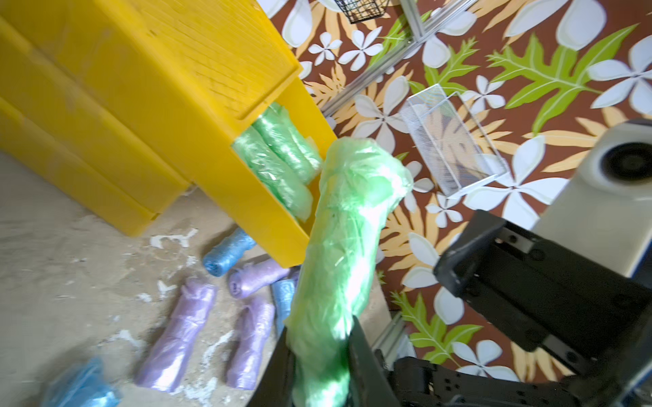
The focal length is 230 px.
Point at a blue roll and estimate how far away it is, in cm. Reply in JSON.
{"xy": [225, 255], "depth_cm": 32.0}
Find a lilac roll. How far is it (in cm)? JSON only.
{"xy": [161, 372], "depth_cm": 23.0}
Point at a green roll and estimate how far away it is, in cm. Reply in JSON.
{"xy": [365, 182], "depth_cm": 10.3}
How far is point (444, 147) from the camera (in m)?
0.682
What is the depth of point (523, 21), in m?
0.584
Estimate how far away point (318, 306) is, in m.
0.078
